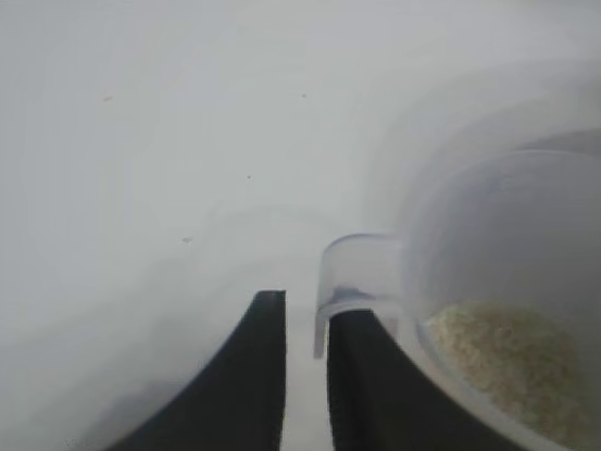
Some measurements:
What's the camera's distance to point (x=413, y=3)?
That's 12.6 in.
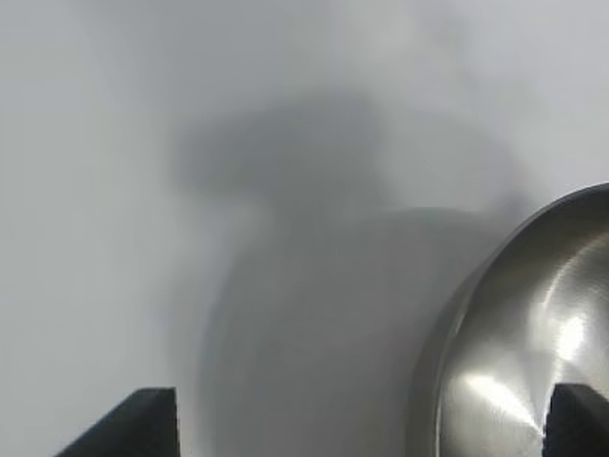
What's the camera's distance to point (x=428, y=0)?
That's 13.8 in.
